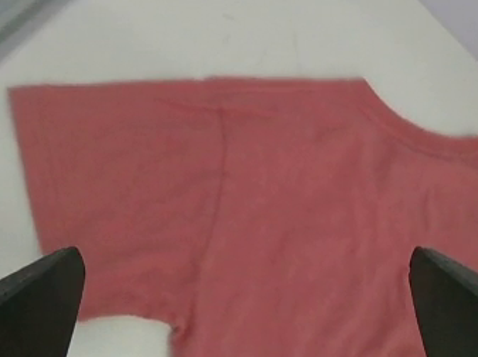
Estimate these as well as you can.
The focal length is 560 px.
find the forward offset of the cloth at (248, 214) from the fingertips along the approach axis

About 21.4 cm

